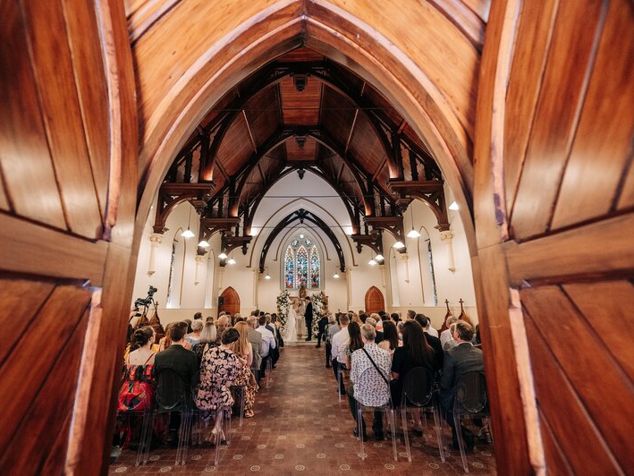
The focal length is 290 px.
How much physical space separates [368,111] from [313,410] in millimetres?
6276

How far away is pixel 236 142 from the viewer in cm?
853

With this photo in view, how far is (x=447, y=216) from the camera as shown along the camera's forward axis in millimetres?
6568

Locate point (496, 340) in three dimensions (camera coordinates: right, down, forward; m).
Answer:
(0.58, 0.33, 0.97)

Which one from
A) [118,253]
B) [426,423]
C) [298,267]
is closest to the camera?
[118,253]

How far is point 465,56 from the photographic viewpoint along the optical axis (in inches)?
45.8

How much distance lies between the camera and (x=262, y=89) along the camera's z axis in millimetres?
6700

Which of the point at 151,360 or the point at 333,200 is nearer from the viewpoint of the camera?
the point at 151,360

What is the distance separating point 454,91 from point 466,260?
18.8 feet

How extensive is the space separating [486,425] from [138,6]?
14.4ft

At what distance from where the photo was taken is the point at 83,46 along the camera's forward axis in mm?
822

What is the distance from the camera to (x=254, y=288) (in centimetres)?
1403

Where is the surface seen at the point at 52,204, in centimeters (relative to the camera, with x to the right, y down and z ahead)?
(-67, -8, 70)

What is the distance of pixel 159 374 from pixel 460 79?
10.0ft

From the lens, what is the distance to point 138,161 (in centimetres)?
108

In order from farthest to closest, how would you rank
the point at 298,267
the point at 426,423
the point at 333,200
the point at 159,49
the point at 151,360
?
the point at 298,267 → the point at 333,200 → the point at 426,423 → the point at 151,360 → the point at 159,49

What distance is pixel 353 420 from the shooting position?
352 centimetres

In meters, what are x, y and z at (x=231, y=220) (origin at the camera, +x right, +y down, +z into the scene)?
(-2.57, -0.52, 8.48)

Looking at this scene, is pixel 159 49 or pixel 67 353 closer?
pixel 67 353

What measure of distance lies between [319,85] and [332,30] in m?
7.37

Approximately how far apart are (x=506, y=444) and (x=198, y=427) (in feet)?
11.3

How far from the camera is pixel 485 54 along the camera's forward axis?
1.05m

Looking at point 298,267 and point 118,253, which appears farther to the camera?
point 298,267
